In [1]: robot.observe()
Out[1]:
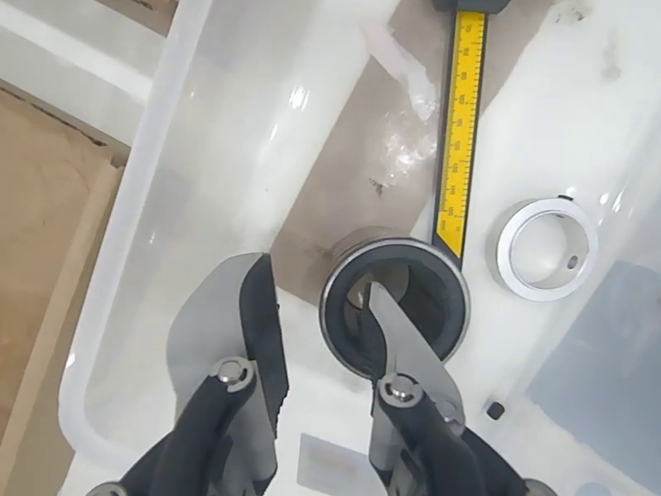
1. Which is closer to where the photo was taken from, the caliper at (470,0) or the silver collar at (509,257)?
The caliper.
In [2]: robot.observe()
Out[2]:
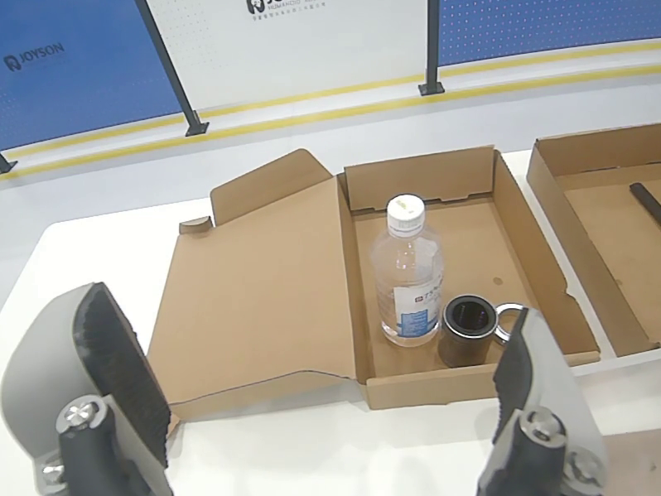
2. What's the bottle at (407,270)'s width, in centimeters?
6 cm.
